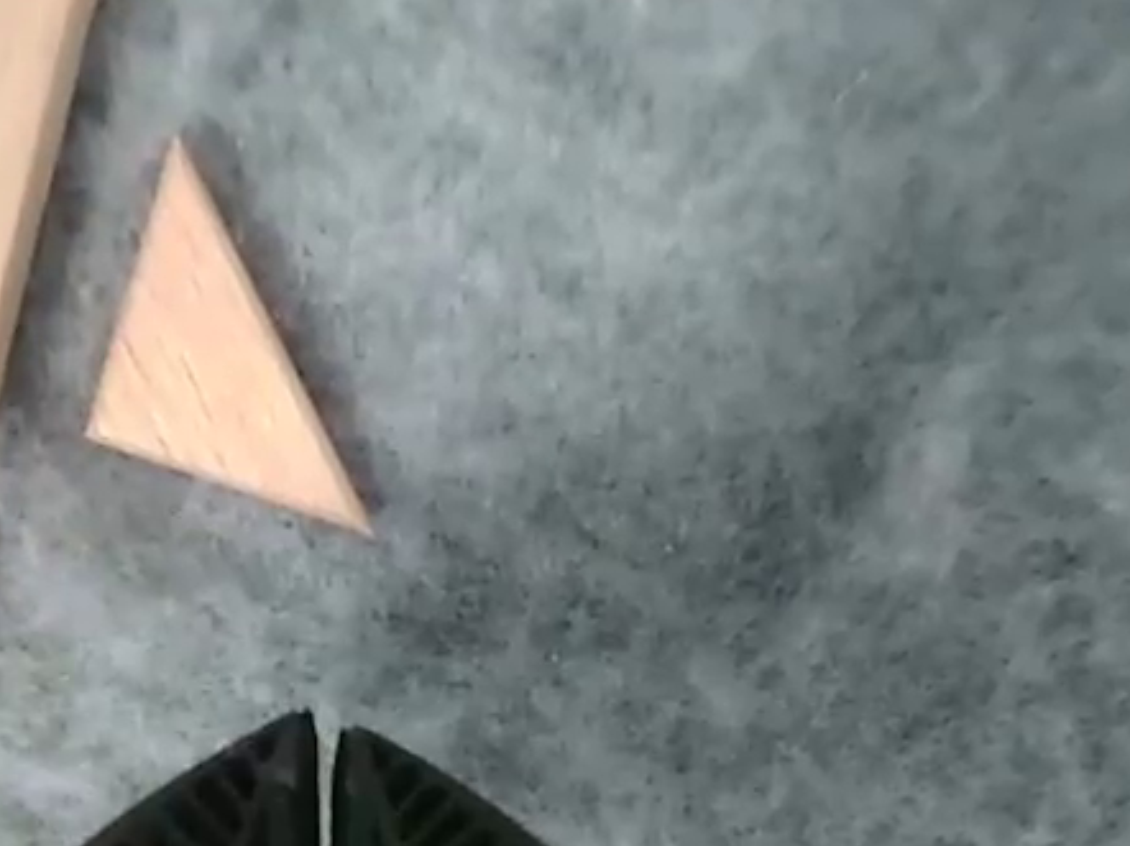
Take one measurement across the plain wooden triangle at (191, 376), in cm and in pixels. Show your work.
Actual span: about 2.4 cm
Opposite edges: (87, 428), (277, 334)
Span in pixels = sqrt((277 - 87)^2 + (428 - 334)^2) = 212 px
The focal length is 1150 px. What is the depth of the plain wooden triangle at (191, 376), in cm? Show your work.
Depth = focal length * actual span / span in pixels = 1150 * 2.4 / 212 = 13.0 cm
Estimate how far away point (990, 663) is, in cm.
14.4
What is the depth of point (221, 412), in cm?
13.1
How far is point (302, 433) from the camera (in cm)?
13.1
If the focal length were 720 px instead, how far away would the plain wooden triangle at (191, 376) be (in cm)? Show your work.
Depth = focal length * actual span / span in pixels = 720 * 2.4 / 212 = 8.2 cm
